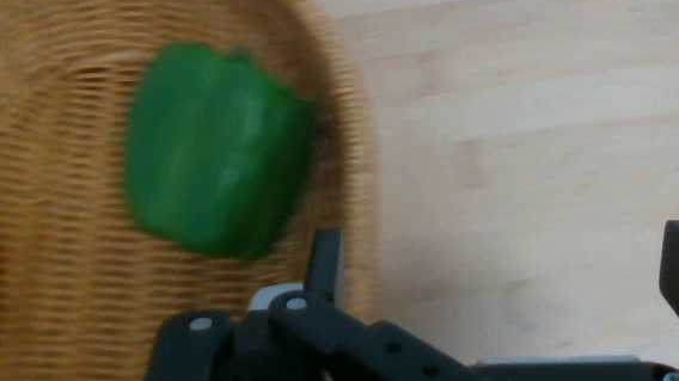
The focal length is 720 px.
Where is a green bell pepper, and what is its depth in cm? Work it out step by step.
Pixel: (215, 151)
Edge pixels: (185, 250), (246, 51)
Size in the image = sqrt((246 - 185)^2 + (250 - 51)^2) = 208 px
True size ≈ 8.0 cm
Depth = focal length * true size / size in the image = 720 * 8.0 / 208 = 27.7 cm
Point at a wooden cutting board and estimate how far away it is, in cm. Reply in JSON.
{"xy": [550, 105], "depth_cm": 33.3}
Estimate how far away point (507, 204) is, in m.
0.322
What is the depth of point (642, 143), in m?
0.324
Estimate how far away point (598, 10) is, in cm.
34.4
